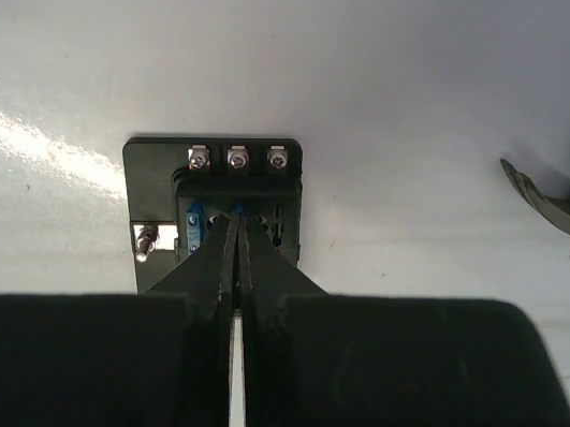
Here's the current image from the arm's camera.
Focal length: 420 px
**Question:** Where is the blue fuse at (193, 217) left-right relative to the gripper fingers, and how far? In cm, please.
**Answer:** 1.3 cm to the left

